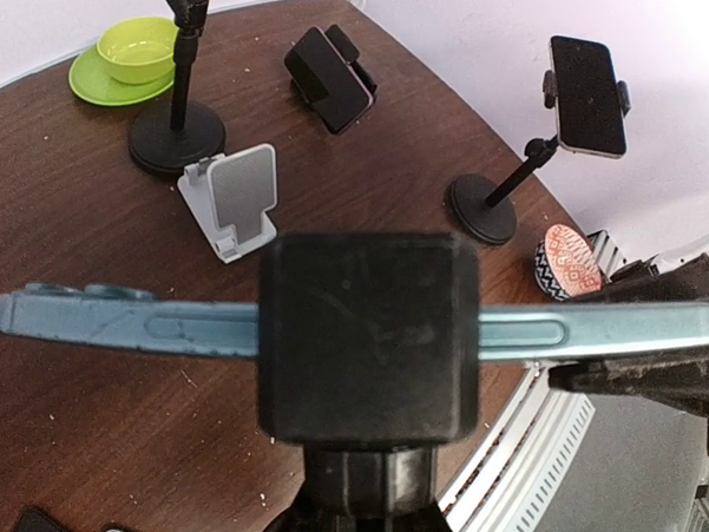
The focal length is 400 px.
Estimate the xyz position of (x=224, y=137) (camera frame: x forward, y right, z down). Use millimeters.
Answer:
(421, -148, -147)

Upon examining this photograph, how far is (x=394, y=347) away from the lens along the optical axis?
0.042 m

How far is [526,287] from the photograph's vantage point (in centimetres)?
50.4

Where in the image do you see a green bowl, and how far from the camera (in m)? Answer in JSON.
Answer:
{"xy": [136, 45], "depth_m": 0.417}

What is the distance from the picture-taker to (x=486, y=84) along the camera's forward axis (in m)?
0.667

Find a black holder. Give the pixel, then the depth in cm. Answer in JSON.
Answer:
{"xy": [330, 77], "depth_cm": 45.4}

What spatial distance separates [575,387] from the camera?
70mm

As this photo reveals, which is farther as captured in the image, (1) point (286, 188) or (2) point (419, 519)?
(1) point (286, 188)

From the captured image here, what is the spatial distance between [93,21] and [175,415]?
52.9 cm

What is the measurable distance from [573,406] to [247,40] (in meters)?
0.697

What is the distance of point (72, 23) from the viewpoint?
38.0 centimetres

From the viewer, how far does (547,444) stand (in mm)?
407

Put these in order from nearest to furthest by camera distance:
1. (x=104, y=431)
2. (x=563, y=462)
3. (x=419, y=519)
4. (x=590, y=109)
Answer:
(x=419, y=519) < (x=104, y=431) < (x=590, y=109) < (x=563, y=462)

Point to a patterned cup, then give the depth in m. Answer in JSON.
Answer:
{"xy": [566, 263], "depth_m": 0.528}

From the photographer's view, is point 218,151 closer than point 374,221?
Yes

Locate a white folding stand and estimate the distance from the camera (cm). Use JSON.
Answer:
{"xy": [236, 198], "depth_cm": 33.0}

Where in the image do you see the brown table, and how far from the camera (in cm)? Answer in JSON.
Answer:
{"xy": [79, 440], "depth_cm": 25.1}

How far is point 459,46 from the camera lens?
25.97 inches

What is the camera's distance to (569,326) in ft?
0.170

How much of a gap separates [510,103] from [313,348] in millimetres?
750

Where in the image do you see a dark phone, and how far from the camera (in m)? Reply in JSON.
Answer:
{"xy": [586, 98], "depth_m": 0.318}

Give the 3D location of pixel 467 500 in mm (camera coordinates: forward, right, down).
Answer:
(346, 115, 239)

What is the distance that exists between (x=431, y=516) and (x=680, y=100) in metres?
0.698
